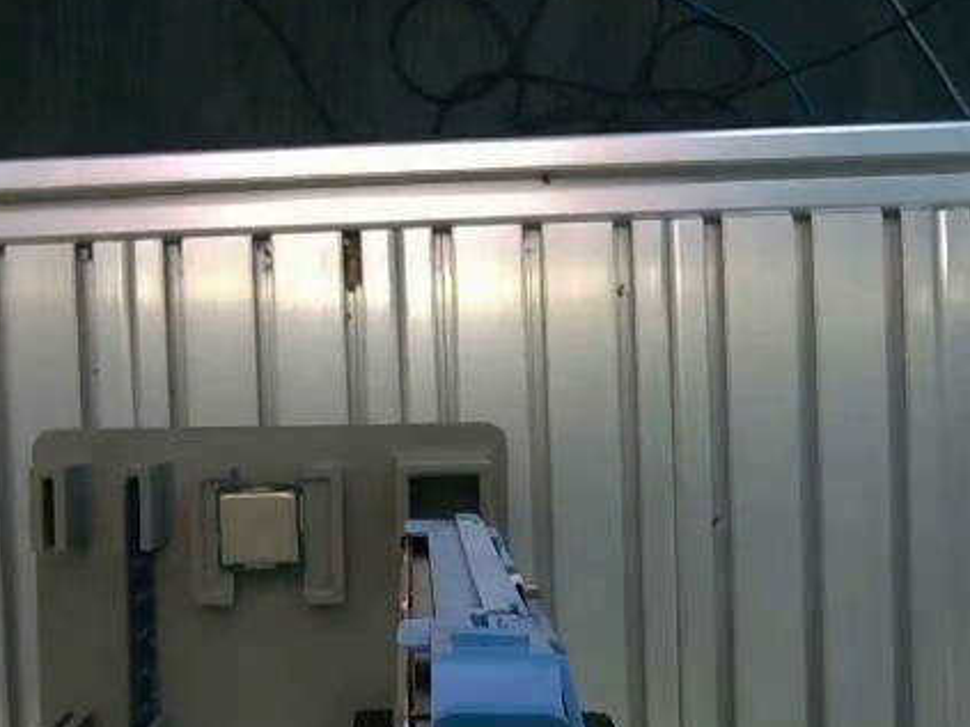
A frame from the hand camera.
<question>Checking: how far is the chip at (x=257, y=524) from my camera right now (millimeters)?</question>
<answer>384</answer>
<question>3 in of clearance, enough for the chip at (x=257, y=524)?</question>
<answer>yes</answer>
